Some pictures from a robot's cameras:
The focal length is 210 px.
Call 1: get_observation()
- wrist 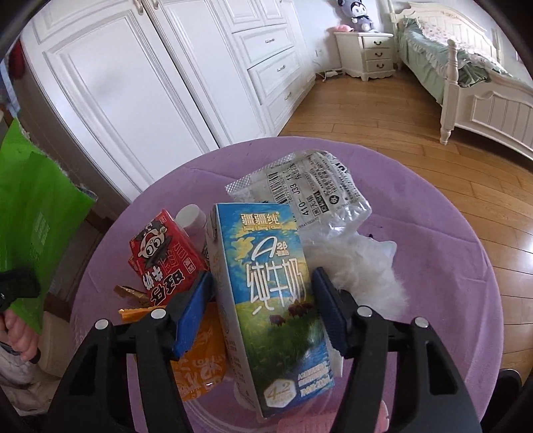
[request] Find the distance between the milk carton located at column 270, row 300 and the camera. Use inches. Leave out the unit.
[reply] 3.7
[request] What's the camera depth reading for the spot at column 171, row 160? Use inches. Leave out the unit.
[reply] 25.5
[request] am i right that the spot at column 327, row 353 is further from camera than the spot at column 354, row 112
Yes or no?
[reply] No.
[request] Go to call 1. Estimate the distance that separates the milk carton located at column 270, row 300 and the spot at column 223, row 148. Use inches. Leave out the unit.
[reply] 10.7
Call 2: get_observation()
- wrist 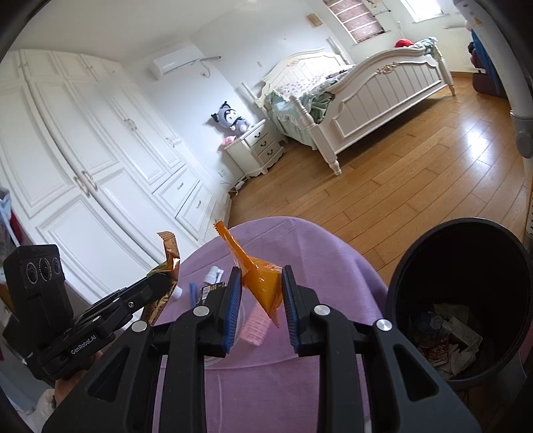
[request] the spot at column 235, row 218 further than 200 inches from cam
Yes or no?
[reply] No.
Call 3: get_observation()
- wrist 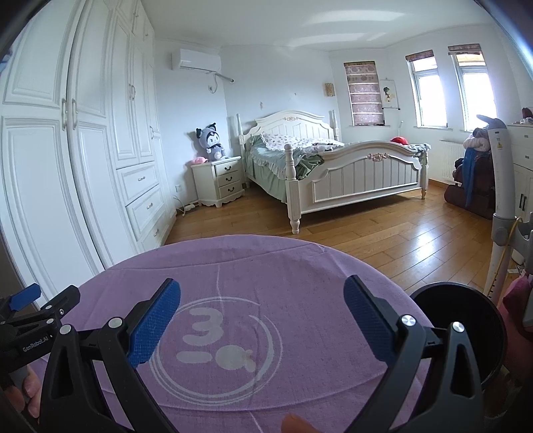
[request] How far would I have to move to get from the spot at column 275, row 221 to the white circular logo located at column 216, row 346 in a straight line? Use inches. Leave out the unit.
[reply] 69.6
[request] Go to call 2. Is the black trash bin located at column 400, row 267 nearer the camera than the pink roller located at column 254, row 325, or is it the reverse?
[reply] pink roller
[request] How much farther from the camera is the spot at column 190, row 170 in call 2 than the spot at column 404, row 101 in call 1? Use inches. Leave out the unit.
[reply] 30.6
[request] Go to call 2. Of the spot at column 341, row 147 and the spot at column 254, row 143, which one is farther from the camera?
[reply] spot at column 254, row 143
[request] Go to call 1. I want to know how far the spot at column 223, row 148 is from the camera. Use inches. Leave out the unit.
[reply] 12.1
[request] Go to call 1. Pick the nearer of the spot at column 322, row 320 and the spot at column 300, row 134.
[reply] spot at column 322, row 320
